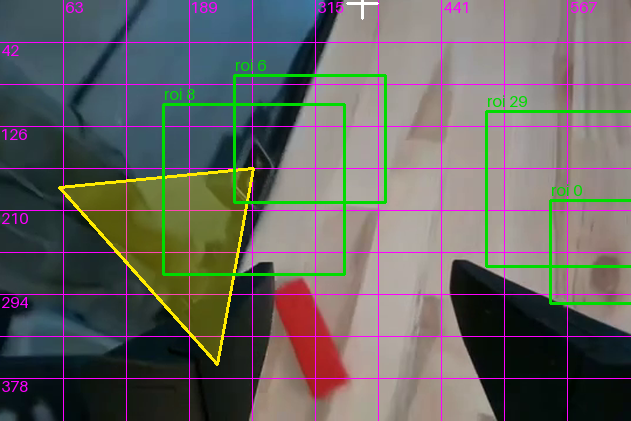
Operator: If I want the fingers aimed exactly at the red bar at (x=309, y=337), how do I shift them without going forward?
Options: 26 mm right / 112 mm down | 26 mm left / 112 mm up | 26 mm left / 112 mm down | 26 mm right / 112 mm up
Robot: 26 mm left / 112 mm down
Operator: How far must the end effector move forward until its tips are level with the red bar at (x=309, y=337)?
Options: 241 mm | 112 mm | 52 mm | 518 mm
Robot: 112 mm
